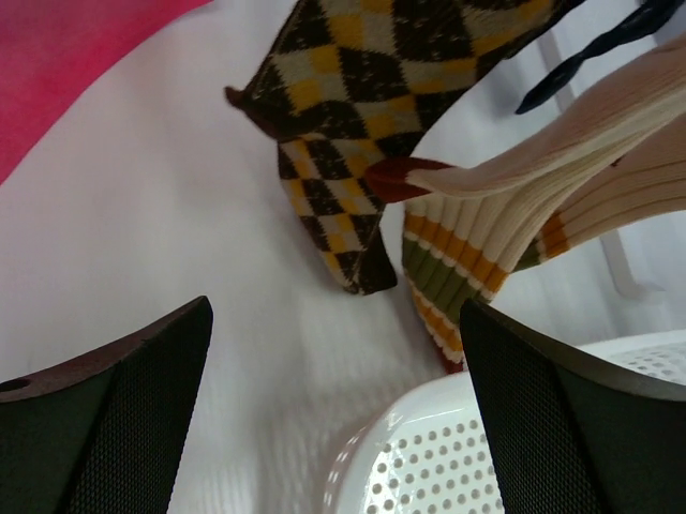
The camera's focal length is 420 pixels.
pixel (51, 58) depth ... 25 cm.
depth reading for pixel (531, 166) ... 14 cm.
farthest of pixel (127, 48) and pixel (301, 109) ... Pixel (127, 48).
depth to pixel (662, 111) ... 11 cm.
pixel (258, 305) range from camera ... 27 cm.
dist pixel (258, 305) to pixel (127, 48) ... 20 cm.
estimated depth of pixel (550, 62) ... 49 cm.
